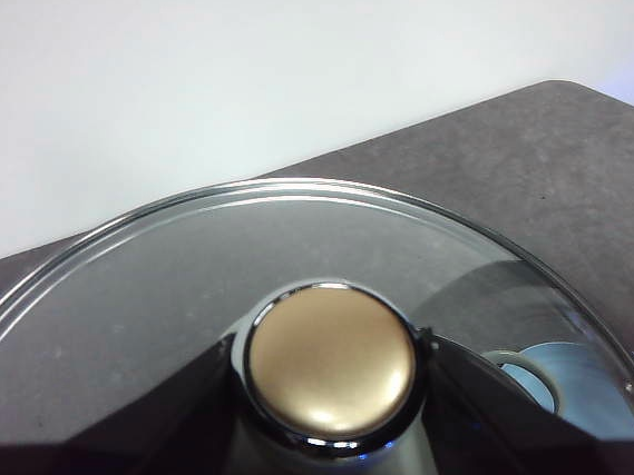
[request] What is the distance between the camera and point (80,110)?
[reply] Approximately 627 mm.
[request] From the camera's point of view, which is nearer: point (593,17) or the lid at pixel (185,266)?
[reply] The lid at pixel (185,266).
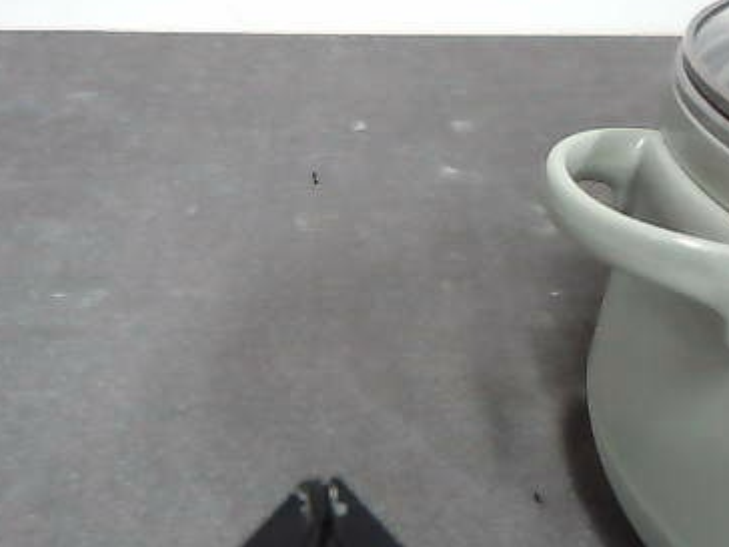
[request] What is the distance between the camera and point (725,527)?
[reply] Approximately 218 mm.
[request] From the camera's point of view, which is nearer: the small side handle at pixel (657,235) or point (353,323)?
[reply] The small side handle at pixel (657,235).
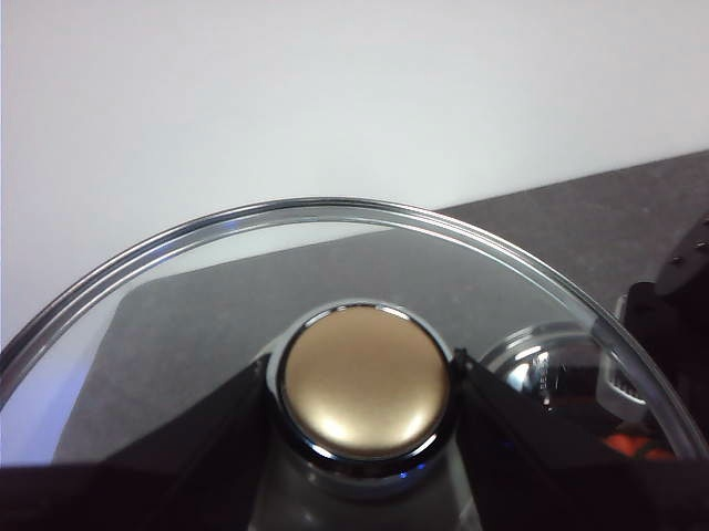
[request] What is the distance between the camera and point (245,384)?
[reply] Approximately 109 mm.
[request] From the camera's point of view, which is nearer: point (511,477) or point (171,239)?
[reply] Point (511,477).
